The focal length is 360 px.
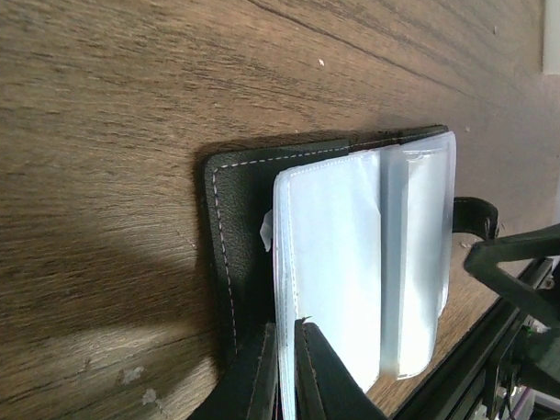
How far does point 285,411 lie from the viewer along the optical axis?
0.101 meters

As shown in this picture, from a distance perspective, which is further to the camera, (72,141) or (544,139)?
(544,139)

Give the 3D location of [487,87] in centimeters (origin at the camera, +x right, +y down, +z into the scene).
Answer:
(14.4, -8.5, 24.6)

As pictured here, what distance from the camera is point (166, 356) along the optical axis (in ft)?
0.285

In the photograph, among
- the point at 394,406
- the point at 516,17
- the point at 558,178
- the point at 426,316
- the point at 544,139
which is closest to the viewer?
the point at 426,316

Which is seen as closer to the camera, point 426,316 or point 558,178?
point 426,316

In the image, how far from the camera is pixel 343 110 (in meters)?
0.127

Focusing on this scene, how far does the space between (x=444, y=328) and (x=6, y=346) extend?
24.8cm

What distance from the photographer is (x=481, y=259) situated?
16.6 cm

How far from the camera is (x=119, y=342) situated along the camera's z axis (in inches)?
3.07

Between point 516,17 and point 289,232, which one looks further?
point 516,17

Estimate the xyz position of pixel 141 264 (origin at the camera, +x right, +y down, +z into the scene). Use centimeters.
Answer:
(-3.1, 1.2, 7.9)

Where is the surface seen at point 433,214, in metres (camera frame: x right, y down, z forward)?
(0.065, 0.002, 0.151)

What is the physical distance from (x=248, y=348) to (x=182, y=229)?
31 mm

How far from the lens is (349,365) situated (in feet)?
0.422

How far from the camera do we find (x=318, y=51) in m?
0.114

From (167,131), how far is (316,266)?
56mm

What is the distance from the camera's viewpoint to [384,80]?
0.144 m

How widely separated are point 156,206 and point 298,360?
45 mm

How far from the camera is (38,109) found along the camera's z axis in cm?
6.2

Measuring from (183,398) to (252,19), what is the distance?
0.099m

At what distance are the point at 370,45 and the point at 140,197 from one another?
10.4cm

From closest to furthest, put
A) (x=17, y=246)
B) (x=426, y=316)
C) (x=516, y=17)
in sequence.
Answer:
(x=17, y=246), (x=426, y=316), (x=516, y=17)
